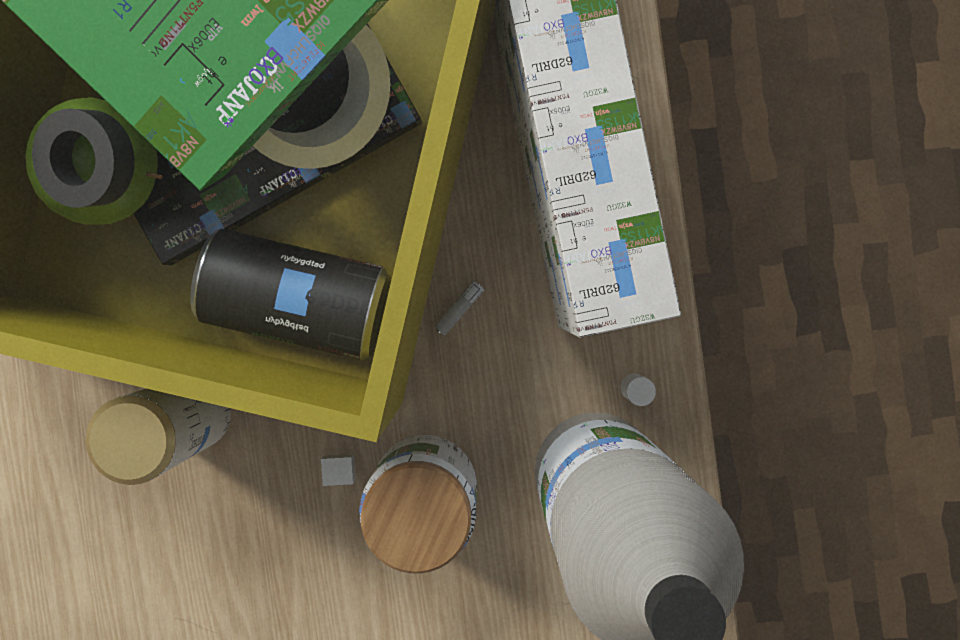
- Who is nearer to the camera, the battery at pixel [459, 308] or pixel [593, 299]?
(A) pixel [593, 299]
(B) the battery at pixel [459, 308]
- A
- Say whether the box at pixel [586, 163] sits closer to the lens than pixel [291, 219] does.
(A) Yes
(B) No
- A
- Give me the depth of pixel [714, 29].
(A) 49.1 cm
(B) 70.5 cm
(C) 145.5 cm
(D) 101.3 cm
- C
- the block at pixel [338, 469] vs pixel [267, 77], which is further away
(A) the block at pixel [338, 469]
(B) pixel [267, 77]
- A
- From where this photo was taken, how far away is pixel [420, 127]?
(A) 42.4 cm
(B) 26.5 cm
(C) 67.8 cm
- C
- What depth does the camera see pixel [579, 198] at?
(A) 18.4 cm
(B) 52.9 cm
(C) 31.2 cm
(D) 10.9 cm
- B
